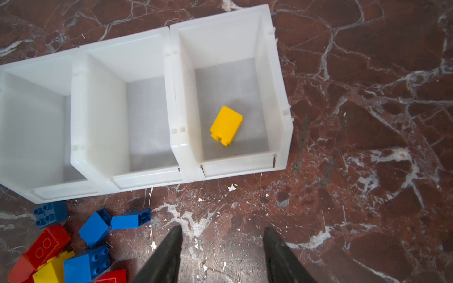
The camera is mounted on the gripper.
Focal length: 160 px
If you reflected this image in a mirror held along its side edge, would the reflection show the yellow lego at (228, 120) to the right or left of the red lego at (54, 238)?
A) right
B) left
B) left
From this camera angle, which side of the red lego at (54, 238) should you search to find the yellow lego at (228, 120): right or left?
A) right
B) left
A) right
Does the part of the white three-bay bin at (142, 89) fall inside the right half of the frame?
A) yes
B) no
B) no
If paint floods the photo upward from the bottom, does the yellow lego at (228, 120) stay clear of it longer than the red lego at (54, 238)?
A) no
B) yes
B) yes
